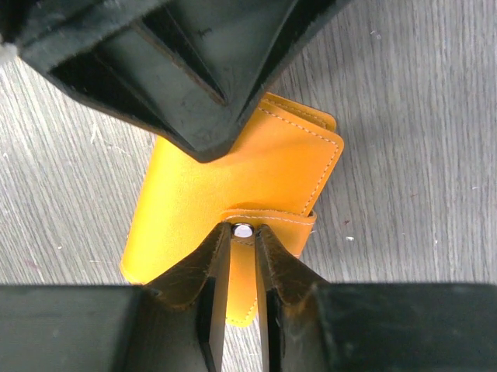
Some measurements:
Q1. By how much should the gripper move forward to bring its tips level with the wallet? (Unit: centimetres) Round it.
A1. 1

